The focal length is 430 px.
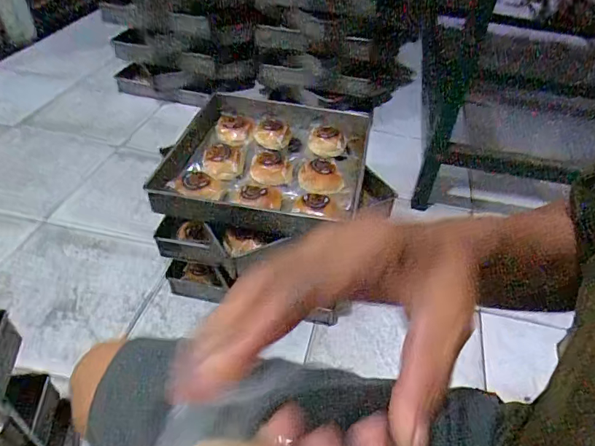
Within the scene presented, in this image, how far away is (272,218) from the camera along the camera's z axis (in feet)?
2.847

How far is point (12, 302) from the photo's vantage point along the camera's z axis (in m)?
1.173

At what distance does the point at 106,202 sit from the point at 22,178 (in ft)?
1.285

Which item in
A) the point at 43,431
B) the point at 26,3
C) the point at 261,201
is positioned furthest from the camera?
the point at 26,3

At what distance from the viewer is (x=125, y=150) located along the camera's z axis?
179.7 centimetres

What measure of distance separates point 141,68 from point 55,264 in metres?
1.345

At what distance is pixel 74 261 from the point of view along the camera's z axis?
1237 millimetres

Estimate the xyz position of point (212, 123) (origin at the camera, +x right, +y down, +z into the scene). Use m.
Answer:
(-0.217, -0.256, 1.141)

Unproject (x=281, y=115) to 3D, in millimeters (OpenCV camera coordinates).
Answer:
(-40, -283, 1157)

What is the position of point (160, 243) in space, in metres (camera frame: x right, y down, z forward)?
(-0.304, 0.045, 0.988)

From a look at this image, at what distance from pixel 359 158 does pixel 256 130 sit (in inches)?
10.74

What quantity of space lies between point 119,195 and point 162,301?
55.9 cm

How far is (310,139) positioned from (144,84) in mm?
1508

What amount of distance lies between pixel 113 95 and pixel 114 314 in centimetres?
148.5

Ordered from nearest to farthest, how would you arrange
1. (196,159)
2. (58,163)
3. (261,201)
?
(261,201) < (196,159) < (58,163)

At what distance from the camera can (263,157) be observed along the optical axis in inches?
39.67

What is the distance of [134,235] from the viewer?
4.411ft

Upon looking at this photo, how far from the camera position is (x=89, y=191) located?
4.906 feet

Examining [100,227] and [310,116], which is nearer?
[310,116]

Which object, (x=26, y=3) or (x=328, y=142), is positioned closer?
(x=328, y=142)

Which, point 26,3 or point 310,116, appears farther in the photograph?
point 26,3

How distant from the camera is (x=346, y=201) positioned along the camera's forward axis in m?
0.933

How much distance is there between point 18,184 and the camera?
1640 millimetres
